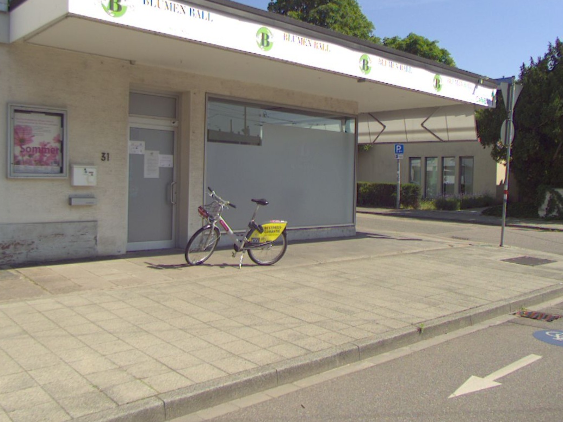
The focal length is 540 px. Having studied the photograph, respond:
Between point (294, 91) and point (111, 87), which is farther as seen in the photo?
point (294, 91)

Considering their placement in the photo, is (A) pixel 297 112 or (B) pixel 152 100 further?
(A) pixel 297 112

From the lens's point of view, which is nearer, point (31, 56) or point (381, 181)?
point (31, 56)

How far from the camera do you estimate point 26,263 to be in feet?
24.4

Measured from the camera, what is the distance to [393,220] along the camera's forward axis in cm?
1867

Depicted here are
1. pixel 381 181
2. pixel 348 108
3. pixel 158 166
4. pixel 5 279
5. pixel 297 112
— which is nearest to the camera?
pixel 5 279

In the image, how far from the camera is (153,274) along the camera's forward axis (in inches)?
290

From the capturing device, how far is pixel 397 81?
9.79m

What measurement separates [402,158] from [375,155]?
6.23ft

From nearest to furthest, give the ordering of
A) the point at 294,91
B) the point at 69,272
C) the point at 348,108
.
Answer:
the point at 69,272, the point at 294,91, the point at 348,108

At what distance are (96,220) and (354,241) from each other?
17.6ft

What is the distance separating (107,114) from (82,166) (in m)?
1.01

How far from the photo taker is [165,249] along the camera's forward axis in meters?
9.09

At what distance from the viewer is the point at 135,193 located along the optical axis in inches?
357

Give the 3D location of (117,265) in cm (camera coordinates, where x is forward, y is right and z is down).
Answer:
(775, -238, 76)

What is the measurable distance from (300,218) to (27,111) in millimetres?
5881

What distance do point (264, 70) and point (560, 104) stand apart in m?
13.6

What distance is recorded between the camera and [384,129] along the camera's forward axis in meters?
14.1

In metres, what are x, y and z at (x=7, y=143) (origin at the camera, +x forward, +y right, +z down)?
(7.34, -3.84, -0.91)

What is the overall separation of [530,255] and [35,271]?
367 inches

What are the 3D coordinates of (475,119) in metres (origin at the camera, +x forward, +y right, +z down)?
(23.03, 8.10, -3.71)

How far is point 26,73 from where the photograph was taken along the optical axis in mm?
7473

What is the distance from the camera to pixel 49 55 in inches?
301
